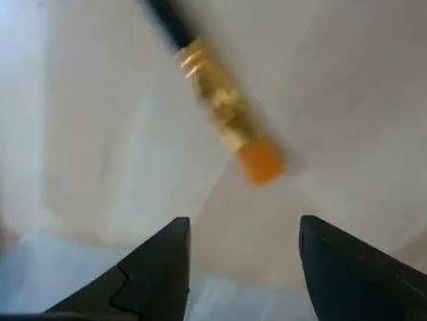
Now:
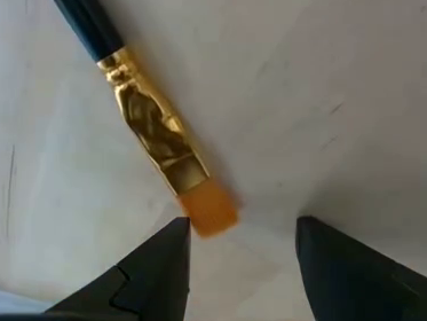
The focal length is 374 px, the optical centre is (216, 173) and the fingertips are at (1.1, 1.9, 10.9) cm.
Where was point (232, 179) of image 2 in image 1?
[278, 134]
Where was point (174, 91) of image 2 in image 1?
[232, 69]
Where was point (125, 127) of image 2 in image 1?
[196, 100]
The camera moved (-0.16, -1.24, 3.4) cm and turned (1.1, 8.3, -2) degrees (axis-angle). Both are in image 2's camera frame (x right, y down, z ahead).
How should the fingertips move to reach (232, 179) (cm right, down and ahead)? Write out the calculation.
Match in image 1: (278, 134)
Lens distortion: small
With the camera's turn undone = (278, 134) rotated by (-1.1, -8.3, 2) degrees = (224, 143)
Parallax in y = 143 - 179 = -36 px
Pixels from centre = 143 - 173 = -30 px
Depth = (focal length * move down - pixels from centre * move ahead) / parallax = (374 * (-1.24) - (-30) * 3.4) / (-36) = (-463.76 - (-102)) / (-36) = -361.76 / (-36) = 10.0 cm
Right of the camera = (x - centre x) * depth / focal length = (232 - 216) * 10.0 / 374 = 0.4 cm
Down from the camera = (y - centre y) * depth / focal length = (179 - 173) * 10.0 / 374 = 0.2 cm
Offset = (right, down, depth) - fingertips = (0.4, 0.2, 10.0) - (1.1, 1.9, 10.9) = (-0.7, -1.7, -0.9) cm
Between the fingers? no
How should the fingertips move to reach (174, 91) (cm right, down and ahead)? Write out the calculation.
Match in image 1: (232, 69)
Lens distortion: small
With the camera's turn undone = (232, 69) rotated by (-1.1, -8.3, 2) degrees = (181, 76)
Parallax in y = 76 - 91 = -15 px
Pixels from centre = 76 - 173 = -97 px
Depth = (focal length * move down - pixels from centre * move ahead) / parallax = (374 * (-1.24) - (-97) * 3.4) / (-15) = (-463.76 - (-329.8)) / (-15) = -133.96 / (-15) = 8.9 cm
Right of the camera = (x - centre x) * depth / focal length = (174 - 216) * 8.9 / 374 = -1.0 cm
Down from the camera = (y - centre y) * depth / focal length = (91 - 173) * 8.9 / 374 = -2.0 cm
Offset = (right, down, depth) - fingertips = (-1.0, -2.0, 8.9) - (1.1, 1.9, 10.9) = (-2.1, -3.9, -2.0) cm
Between the fingers? no
